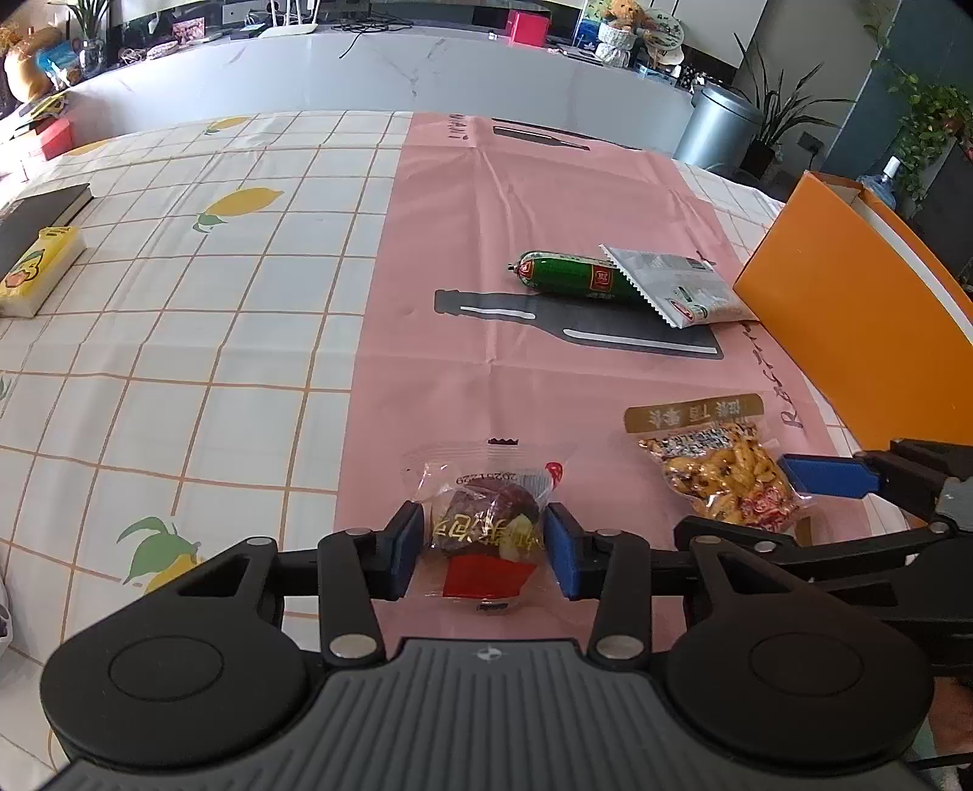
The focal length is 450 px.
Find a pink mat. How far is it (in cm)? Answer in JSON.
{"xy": [486, 256], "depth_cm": 26.6}
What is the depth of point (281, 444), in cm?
17.5
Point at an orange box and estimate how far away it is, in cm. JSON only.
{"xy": [852, 317], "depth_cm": 22.4}
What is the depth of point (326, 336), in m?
0.211
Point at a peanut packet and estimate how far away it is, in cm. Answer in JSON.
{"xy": [718, 468], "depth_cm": 17.5}
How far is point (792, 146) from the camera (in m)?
1.650
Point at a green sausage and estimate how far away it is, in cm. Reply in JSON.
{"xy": [568, 277], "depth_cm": 24.4}
